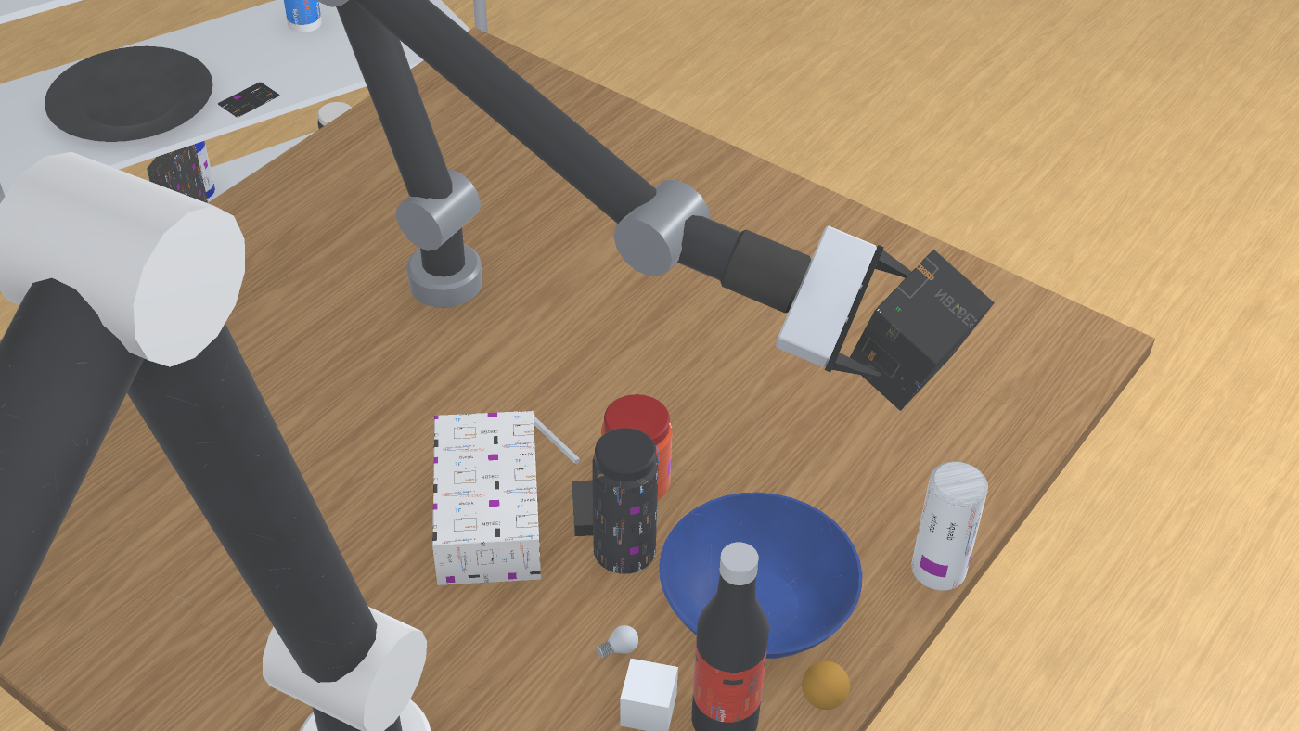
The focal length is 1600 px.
The image puts the surface at (702, 677) at a depth of 1.3 m.
In this image, the depth of the surface at (726, 704) is roughly 1.4 m.
The surface at (824, 43) has a depth from the camera of 3.3 m.
From the lens, the ball at (826, 685) is about 1.4 m away.
From the look of it, the surface at (855, 174) is 3.0 m from the camera.
The camera depth at the bowl at (790, 569) is 1.5 m.
Of the bottle at (731, 647) and the surface at (794, 558), the lower depth value goes to the bottle at (731, 647).
